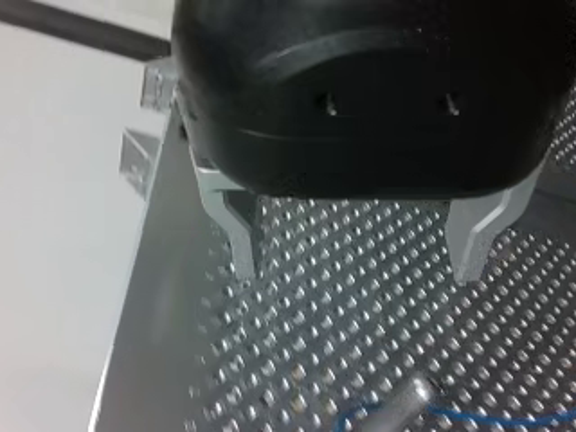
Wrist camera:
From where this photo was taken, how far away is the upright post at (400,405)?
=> About 19 centimeters
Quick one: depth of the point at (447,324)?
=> About 41 centimeters
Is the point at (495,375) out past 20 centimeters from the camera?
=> Yes
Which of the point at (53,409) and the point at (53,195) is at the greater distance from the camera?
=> The point at (53,195)
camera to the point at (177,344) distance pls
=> About 34 centimeters
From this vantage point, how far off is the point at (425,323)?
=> About 40 centimeters
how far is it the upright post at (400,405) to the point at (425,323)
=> About 22 centimeters
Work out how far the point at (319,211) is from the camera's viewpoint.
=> About 45 centimeters
